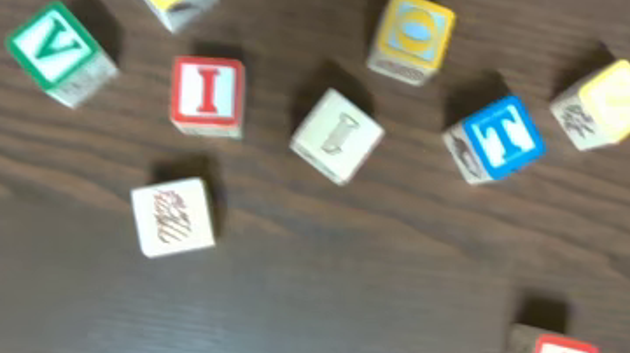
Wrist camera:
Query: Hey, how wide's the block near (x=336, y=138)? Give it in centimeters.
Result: ~3.2 centimeters.
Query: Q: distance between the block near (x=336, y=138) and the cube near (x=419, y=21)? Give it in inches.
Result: ~2.6 inches.
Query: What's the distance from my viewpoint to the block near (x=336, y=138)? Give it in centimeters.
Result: ~25.3 centimeters.
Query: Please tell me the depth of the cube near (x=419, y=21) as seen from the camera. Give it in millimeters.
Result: ~257 millimeters.
